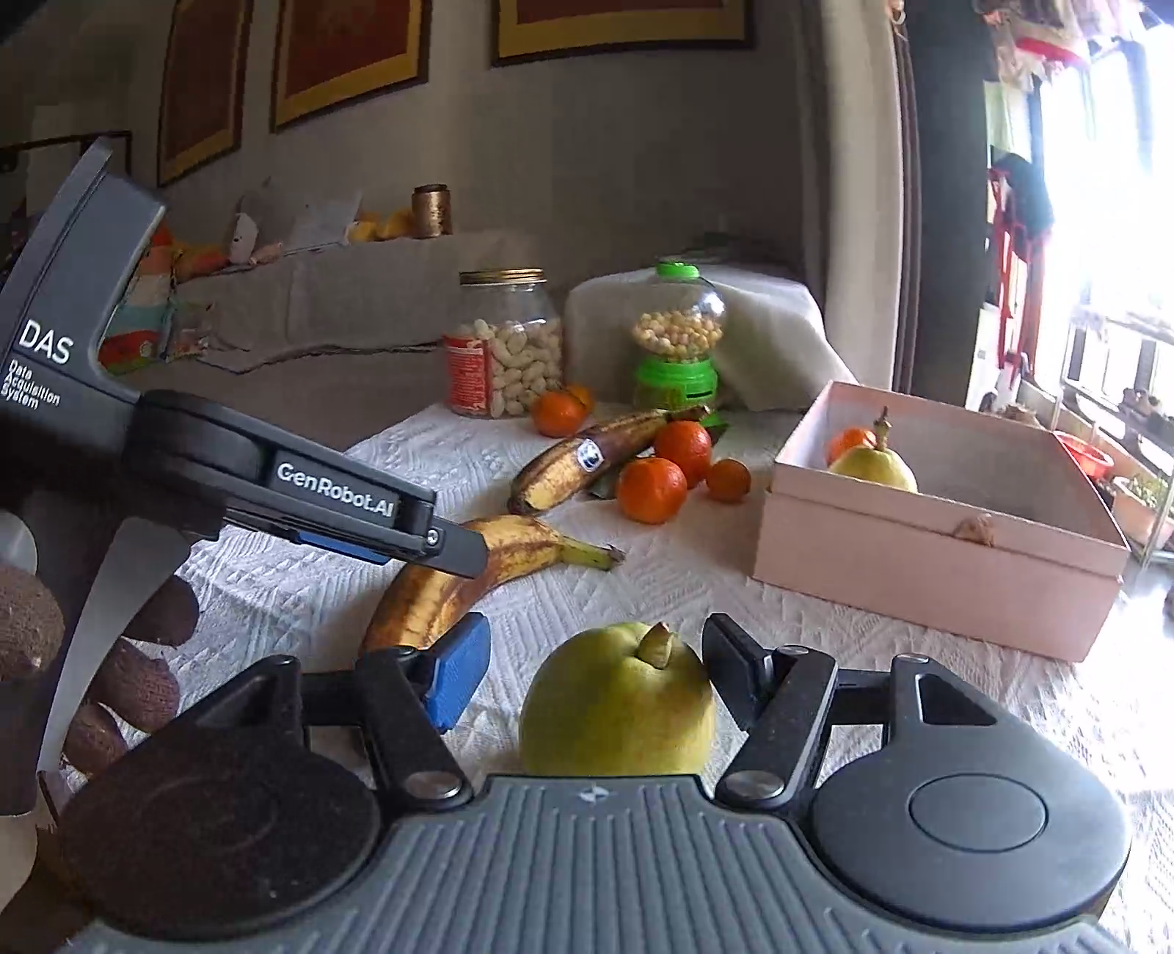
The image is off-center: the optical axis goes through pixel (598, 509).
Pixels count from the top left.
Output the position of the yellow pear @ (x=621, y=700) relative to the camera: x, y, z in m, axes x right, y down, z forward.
[0.006, 0.040, 0.102]
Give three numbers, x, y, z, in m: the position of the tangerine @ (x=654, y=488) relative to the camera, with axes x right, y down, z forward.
[0.035, -0.004, 0.315]
